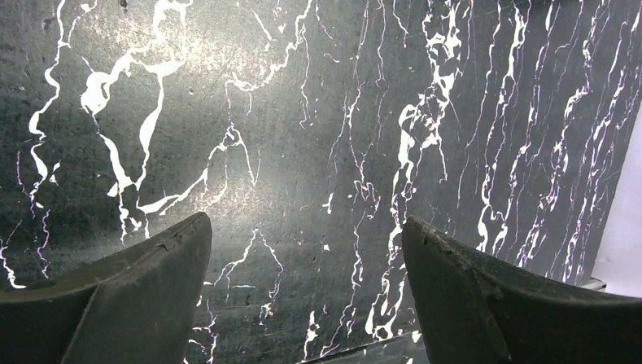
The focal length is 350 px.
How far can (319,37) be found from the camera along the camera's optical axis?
0.747 ft

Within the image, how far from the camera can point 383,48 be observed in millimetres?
260

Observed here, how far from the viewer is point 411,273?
137mm

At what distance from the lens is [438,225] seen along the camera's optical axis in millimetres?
342

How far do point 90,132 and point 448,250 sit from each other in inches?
6.67

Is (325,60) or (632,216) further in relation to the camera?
(632,216)

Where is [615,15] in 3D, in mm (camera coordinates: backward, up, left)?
(-461, 216, -381)

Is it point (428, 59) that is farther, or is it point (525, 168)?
point (525, 168)

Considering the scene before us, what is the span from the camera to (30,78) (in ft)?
0.496

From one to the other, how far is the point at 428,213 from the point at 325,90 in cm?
16.1

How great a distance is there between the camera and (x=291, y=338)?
269mm

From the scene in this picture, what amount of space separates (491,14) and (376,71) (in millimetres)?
147

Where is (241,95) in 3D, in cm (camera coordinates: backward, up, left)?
(-20.7, 5.1, 4.7)

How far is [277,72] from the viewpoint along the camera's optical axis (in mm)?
216

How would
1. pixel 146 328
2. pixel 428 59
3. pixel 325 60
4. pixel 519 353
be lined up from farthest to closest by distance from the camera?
pixel 428 59
pixel 325 60
pixel 146 328
pixel 519 353

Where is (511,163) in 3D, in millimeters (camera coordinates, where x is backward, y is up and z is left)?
(-395, 21, -212)

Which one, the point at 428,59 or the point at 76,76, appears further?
the point at 428,59

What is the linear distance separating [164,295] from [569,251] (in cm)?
61.8

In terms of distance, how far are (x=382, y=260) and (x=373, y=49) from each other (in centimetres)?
17.3

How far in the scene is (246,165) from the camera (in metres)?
0.218

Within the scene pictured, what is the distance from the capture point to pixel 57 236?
0.555 ft

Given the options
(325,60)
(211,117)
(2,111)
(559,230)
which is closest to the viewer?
(2,111)

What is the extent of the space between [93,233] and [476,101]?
325 mm
